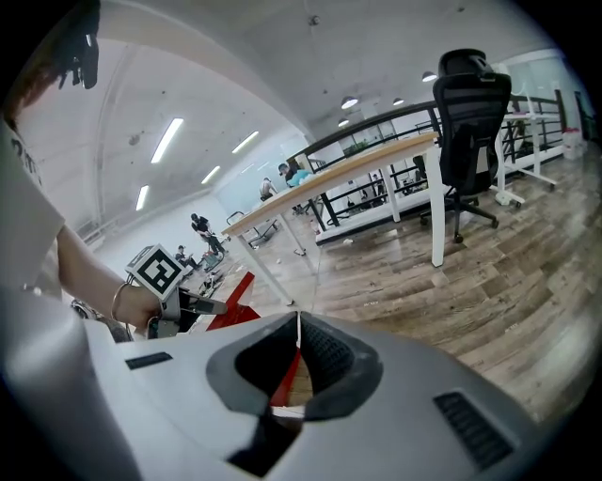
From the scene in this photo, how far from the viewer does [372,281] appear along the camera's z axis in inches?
35.68

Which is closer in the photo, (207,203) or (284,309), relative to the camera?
(284,309)

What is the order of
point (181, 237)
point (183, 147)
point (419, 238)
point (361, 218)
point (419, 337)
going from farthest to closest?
point (181, 237), point (183, 147), point (361, 218), point (419, 238), point (419, 337)

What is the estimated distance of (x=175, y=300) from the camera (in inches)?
6.82

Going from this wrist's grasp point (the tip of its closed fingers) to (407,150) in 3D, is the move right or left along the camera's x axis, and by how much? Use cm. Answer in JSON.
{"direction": "right", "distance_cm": 45.3}

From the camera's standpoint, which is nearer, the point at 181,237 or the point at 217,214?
the point at 181,237

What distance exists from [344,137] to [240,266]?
253.2cm

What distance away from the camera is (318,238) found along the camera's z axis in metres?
1.685

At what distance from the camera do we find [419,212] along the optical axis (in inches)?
46.69

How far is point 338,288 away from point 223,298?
161.0cm

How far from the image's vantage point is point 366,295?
0.846m

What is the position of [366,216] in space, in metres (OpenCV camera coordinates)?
(0.752, -0.316, 1.507)

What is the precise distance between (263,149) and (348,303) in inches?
240.57

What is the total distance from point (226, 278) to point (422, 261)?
271.3 centimetres

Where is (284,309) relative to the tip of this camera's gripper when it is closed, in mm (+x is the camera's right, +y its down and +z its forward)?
(-118, 482, 999)

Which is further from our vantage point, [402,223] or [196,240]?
[196,240]

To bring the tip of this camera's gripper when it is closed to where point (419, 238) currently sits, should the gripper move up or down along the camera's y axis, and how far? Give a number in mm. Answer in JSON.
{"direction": "up", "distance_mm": 105}

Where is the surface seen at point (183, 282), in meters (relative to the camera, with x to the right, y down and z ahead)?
(-4.116, 1.346, 4.154)

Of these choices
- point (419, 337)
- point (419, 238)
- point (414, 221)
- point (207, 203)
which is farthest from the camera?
point (207, 203)

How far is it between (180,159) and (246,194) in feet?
9.777

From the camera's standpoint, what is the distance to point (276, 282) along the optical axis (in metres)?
1.030

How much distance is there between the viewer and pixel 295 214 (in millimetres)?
3612

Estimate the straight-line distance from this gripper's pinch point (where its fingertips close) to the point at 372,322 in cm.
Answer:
80.4

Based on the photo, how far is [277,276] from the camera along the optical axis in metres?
1.591

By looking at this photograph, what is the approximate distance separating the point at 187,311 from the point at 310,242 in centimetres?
171.4

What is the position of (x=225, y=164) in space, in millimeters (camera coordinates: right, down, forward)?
(-3222, -3453, 5281)

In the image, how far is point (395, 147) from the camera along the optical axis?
17.45 inches
